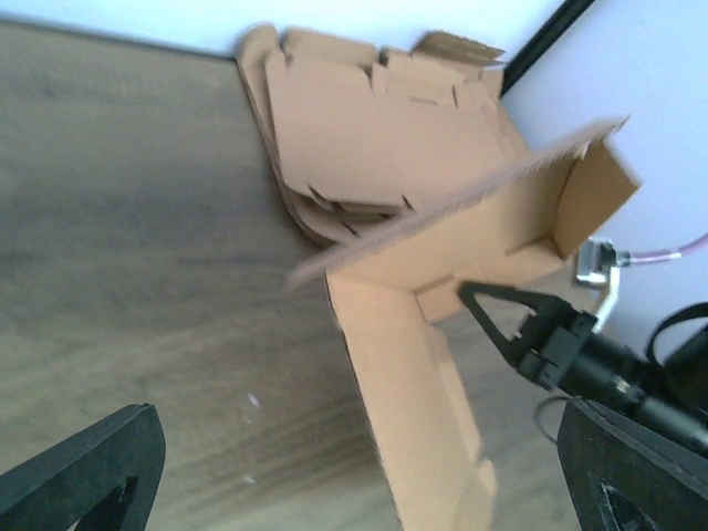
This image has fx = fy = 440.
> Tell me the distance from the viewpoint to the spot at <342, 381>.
43.3 cm.
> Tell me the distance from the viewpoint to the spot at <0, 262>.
33.9 cm.
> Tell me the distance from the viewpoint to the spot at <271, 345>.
41.6 cm.
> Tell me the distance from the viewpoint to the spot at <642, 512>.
7.2 cm.
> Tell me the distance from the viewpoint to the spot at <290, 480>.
36.6 cm.
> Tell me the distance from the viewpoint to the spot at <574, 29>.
77.0 cm.
